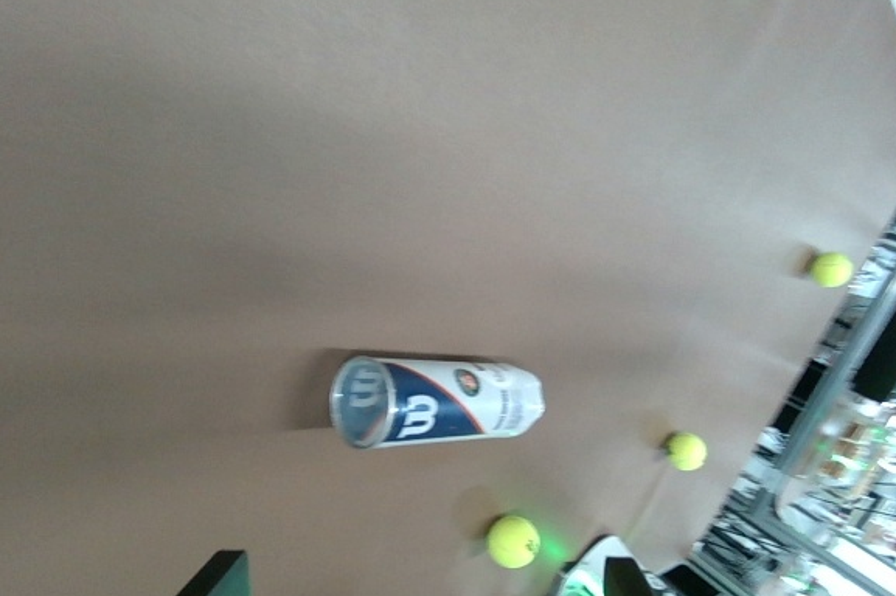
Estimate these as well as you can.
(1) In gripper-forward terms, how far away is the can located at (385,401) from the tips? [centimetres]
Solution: 31.9 cm.
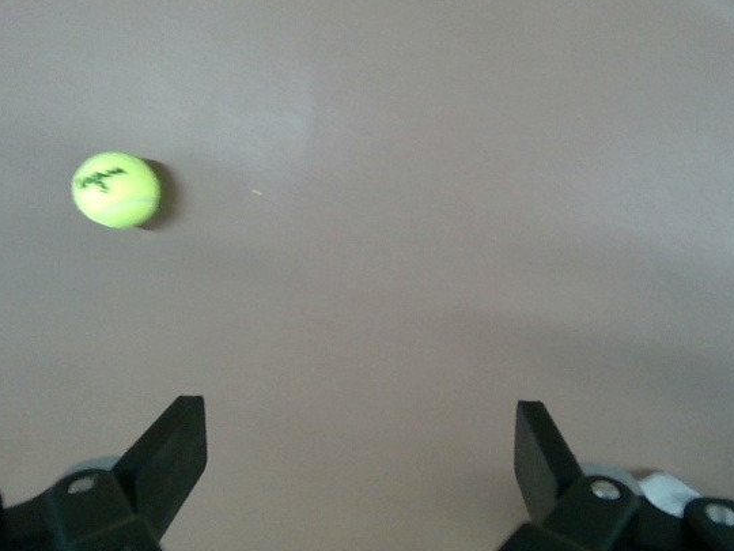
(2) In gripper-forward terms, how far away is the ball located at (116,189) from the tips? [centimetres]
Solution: 29.9 cm.
